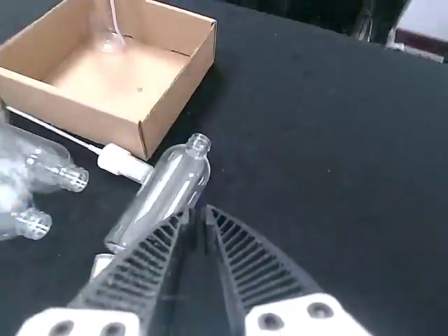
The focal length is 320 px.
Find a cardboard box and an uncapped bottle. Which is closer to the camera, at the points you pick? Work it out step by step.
Cardboard box: pixel (168, 105), depth ≈ 24.8 cm
Uncapped bottle: pixel (164, 190), depth ≈ 21.6 cm
Comparison: 21.6 < 24.8
Closer: uncapped bottle
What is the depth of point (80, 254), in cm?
22.2
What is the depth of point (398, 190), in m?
0.261
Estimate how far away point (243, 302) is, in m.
0.085
